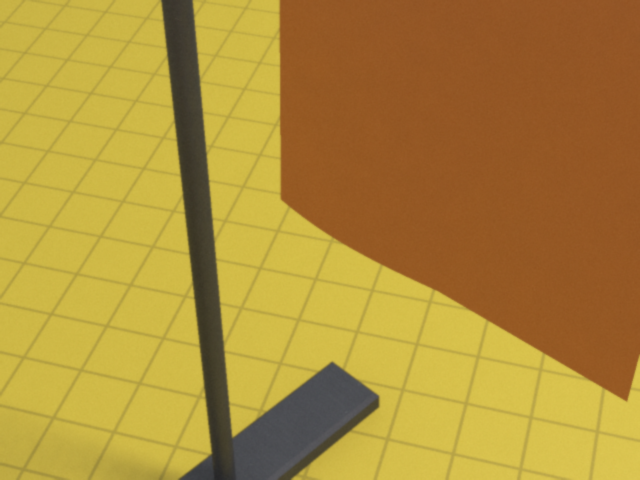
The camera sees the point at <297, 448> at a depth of 509 mm.
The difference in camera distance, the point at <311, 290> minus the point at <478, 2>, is 353 mm.
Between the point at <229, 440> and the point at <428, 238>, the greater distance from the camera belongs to the point at <229, 440>.
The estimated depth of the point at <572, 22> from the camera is 231 mm.
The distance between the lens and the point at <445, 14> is 251 mm.
